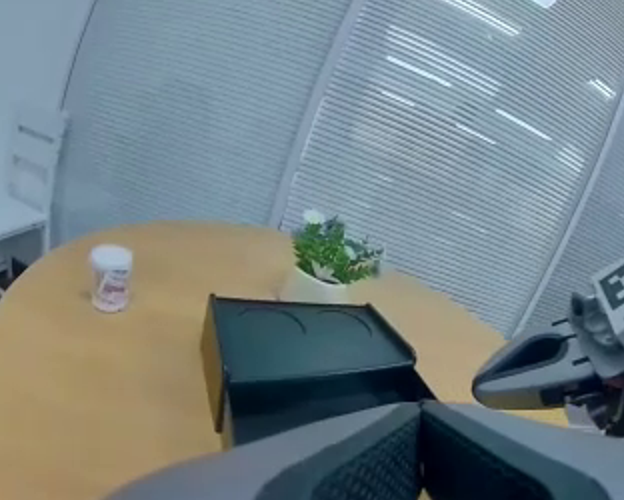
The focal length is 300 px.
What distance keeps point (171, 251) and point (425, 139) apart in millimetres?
822

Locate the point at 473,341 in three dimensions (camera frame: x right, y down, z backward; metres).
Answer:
(0.366, 0.221, -0.620)

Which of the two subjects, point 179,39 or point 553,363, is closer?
point 553,363

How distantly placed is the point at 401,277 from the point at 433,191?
0.333 meters

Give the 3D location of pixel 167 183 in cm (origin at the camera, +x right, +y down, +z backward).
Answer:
(-54.9, -24.3, -114.0)

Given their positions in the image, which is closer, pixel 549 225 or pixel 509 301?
pixel 549 225

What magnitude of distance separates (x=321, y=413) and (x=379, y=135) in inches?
34.78

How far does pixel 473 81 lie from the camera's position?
84.7cm

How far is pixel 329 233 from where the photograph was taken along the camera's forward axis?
21.27 inches

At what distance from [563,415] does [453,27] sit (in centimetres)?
118.1

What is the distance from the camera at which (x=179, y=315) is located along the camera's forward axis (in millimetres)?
452

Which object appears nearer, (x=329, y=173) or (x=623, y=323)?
(x=623, y=323)

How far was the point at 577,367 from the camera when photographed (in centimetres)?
15.8

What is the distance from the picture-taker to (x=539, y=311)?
3.348ft

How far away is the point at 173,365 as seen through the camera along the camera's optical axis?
0.360 meters

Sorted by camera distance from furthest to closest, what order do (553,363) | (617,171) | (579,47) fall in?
(617,171), (579,47), (553,363)

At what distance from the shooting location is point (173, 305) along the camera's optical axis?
18.49 inches

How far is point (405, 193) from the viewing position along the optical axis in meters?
1.003

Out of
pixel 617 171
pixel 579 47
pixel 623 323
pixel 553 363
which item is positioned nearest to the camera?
pixel 623 323

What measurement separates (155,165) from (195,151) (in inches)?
7.04

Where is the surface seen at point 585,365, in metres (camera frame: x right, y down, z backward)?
(0.195, 0.091, -0.154)

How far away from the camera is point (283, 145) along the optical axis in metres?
1.031

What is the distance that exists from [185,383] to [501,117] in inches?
44.55
